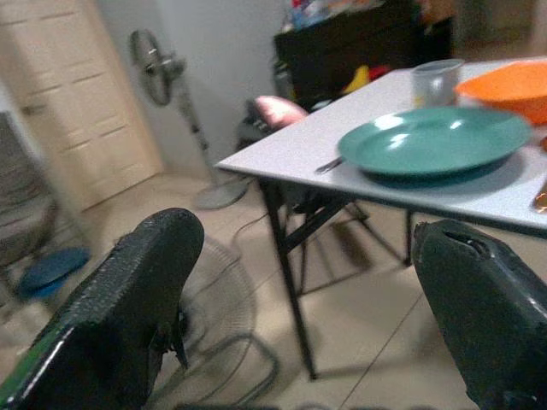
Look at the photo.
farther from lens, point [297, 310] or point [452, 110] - point [297, 310]
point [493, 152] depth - 420 millimeters
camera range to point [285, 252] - 796 millimeters
